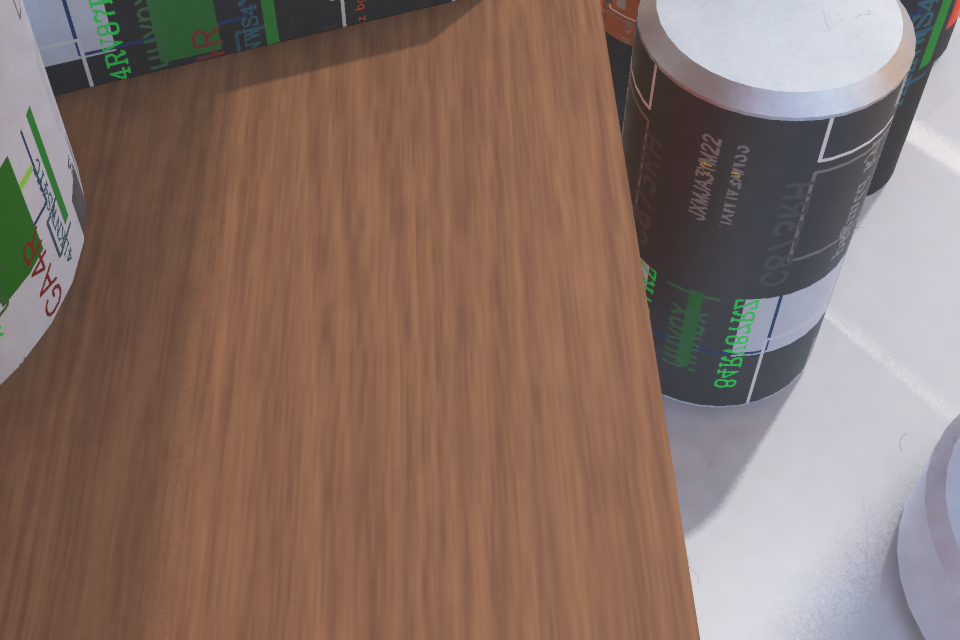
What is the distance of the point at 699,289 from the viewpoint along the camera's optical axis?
0.339m

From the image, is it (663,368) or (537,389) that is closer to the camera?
(537,389)

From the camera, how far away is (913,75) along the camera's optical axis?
1.299 ft

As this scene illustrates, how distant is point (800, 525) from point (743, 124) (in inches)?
4.90

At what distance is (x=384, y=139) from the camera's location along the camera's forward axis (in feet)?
0.663

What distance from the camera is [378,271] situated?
0.607 feet

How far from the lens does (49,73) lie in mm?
203

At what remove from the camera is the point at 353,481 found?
16.3 centimetres

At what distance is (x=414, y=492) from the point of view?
0.162 metres

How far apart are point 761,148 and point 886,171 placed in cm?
15.5

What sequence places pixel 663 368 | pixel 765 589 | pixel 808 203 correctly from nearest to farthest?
pixel 808 203
pixel 765 589
pixel 663 368

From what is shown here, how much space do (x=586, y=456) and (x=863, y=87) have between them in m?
0.160

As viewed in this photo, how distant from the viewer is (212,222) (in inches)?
7.51

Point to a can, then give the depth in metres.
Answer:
(752,176), 0.303 metres

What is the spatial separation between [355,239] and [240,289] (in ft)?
0.061

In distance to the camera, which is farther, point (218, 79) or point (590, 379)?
point (218, 79)

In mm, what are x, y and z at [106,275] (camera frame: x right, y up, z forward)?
(-53, 6, 184)

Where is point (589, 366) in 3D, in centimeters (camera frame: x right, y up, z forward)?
(1.5, -0.6, 17.5)
